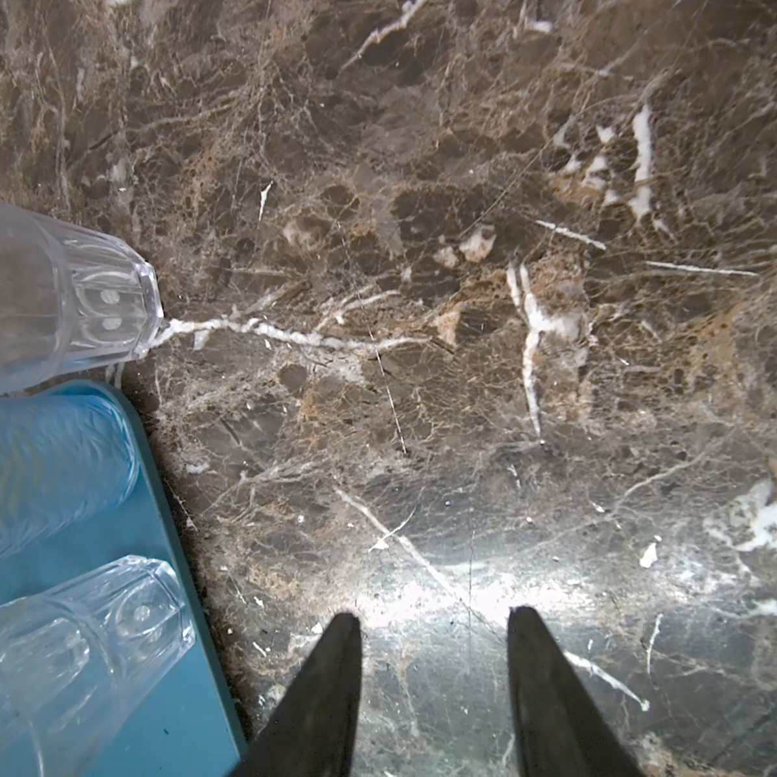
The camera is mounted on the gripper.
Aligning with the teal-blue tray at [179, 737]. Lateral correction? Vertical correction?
left 15.7 centimeters and down 21.5 centimeters
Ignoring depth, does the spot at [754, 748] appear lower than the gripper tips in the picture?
yes
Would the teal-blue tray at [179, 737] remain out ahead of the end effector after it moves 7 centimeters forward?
yes
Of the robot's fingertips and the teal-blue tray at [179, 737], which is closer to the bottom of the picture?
the teal-blue tray at [179, 737]
